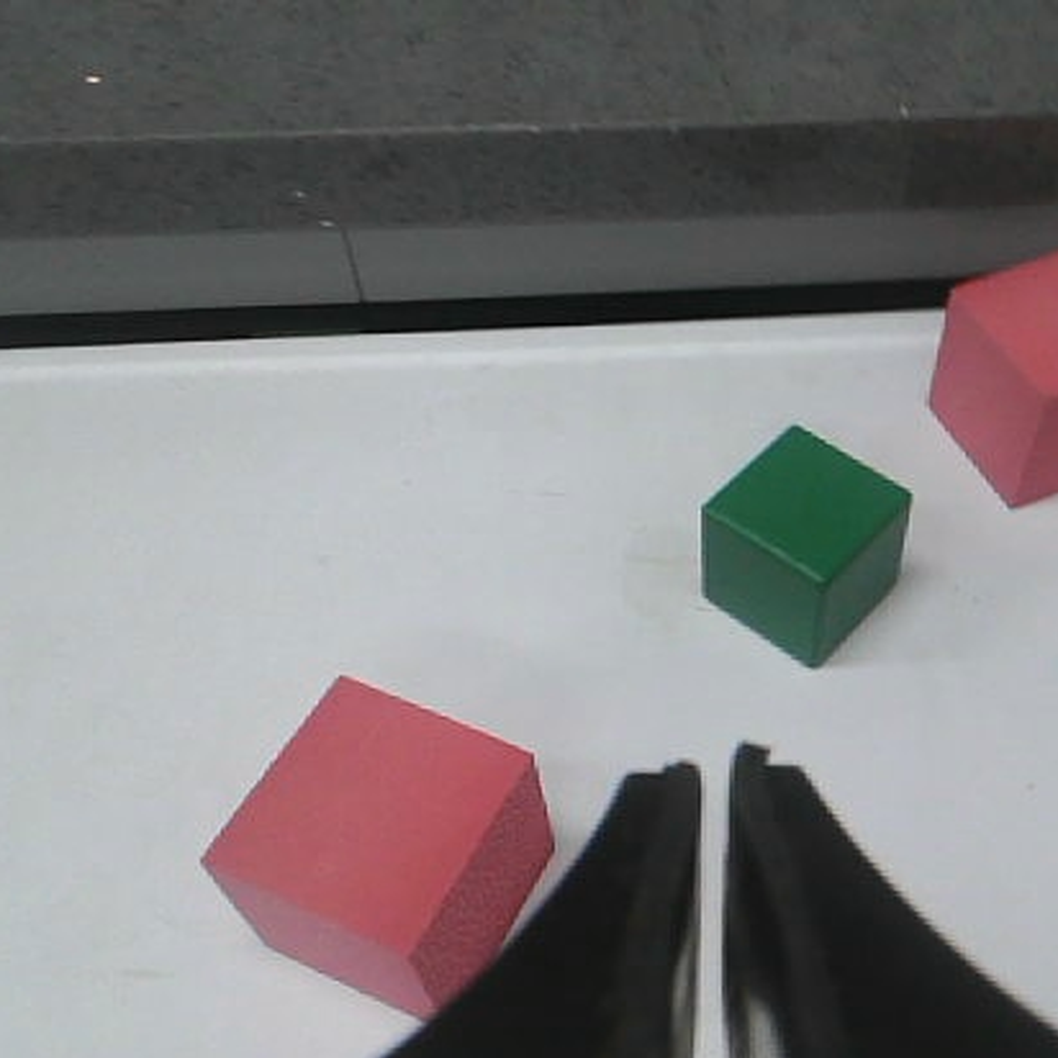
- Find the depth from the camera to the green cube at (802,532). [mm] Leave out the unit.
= 389
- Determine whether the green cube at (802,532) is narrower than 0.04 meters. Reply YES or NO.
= NO
